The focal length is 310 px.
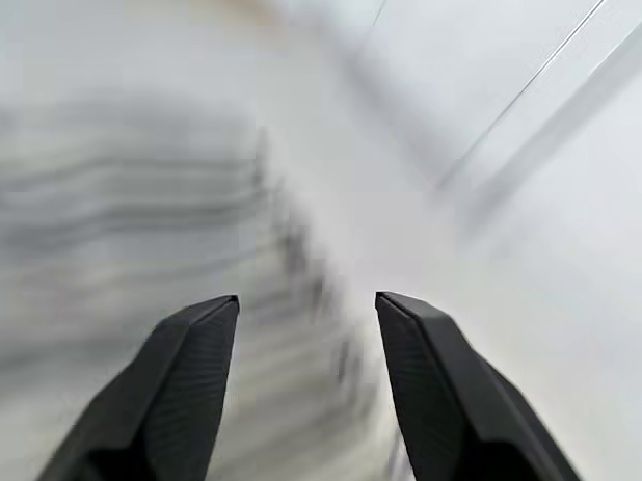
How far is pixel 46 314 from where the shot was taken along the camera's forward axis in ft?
0.58

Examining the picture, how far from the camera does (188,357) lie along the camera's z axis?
0.212 ft

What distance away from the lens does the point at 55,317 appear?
180 millimetres

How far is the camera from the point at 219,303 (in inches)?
3.45

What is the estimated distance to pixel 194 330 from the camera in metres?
0.07

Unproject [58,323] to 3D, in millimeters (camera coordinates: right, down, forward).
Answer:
(-152, 48, 178)

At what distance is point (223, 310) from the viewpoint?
0.282 feet

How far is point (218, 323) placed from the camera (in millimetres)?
83

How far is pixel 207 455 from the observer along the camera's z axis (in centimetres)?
7.2

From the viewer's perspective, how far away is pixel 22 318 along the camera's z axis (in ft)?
0.56

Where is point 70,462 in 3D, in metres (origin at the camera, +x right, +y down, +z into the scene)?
(-0.038, 0.034, 0.045)

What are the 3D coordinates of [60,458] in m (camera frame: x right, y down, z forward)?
(-0.040, 0.033, 0.045)
